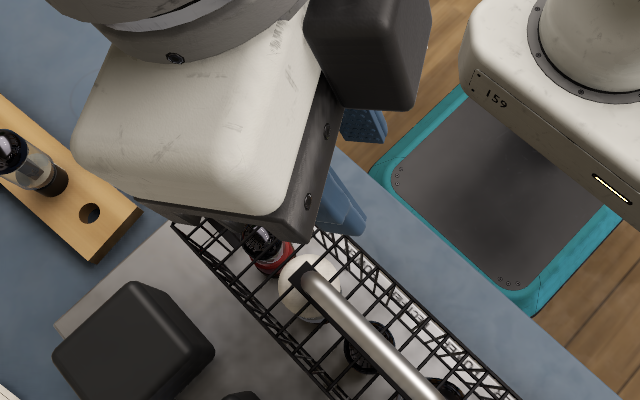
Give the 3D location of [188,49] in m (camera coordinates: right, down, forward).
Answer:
(-0.027, -0.031, 0.105)

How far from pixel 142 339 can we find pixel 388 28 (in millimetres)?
311

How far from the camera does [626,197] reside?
0.531m

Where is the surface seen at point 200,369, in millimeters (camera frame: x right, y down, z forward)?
(-94, 133, 398)

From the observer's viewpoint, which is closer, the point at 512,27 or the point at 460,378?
the point at 460,378

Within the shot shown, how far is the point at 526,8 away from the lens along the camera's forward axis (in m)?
0.565

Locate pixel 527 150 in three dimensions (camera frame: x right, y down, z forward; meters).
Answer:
(0.423, -0.101, 1.034)

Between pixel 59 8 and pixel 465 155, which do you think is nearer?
pixel 59 8

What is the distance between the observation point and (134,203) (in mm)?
532

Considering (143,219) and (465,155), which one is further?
(465,155)

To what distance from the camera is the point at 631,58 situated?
1.541ft

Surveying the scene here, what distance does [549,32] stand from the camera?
521 millimetres

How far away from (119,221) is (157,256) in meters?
0.091

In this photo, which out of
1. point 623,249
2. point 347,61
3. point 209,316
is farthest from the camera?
point 623,249

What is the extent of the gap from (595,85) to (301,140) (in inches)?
19.38

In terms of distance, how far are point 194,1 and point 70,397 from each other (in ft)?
1.602

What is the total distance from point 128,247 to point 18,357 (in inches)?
5.68

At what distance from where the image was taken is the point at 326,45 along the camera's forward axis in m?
0.117

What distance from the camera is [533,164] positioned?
1024 millimetres

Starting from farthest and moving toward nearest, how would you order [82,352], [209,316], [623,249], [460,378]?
[623,249] > [209,316] > [460,378] > [82,352]

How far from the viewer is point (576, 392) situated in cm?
44.4

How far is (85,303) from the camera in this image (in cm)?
43.6

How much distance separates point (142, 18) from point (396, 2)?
0.174ft
